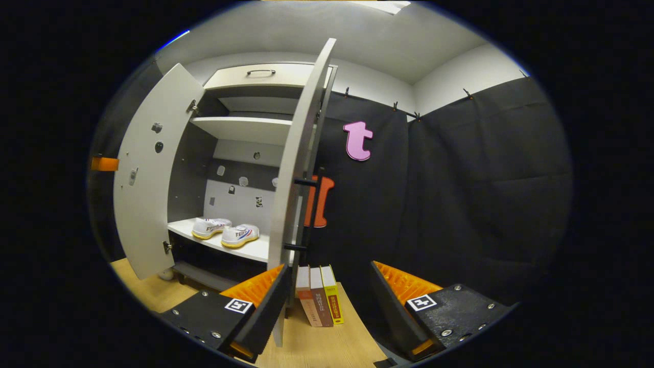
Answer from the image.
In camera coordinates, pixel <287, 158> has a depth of 0.171 metres.
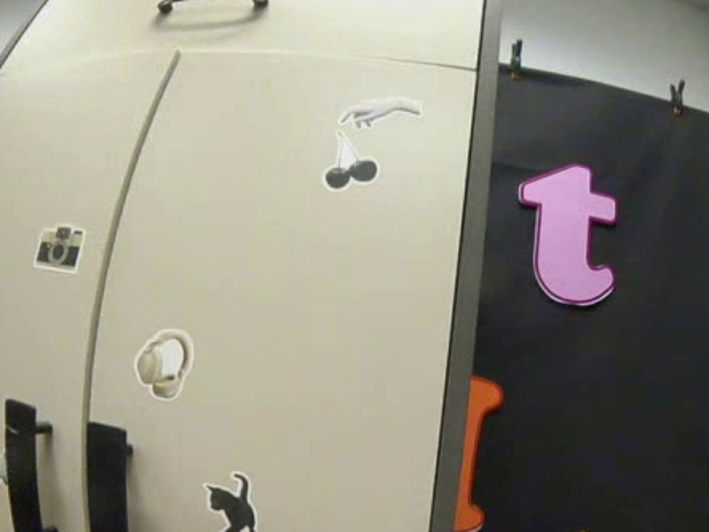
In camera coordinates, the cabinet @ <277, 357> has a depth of 0.329 metres.
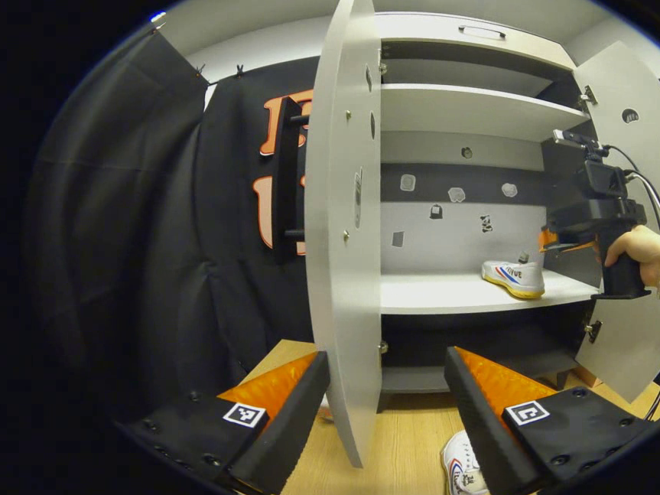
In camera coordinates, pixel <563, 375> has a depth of 0.291 metres.
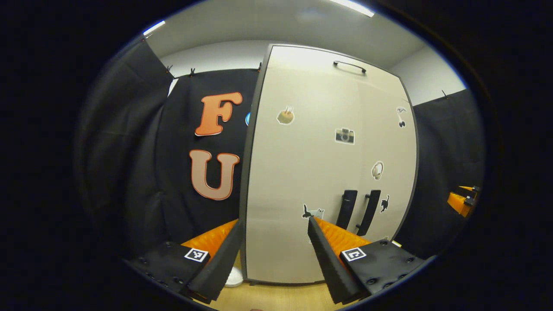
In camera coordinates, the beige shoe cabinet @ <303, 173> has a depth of 0.291 metres.
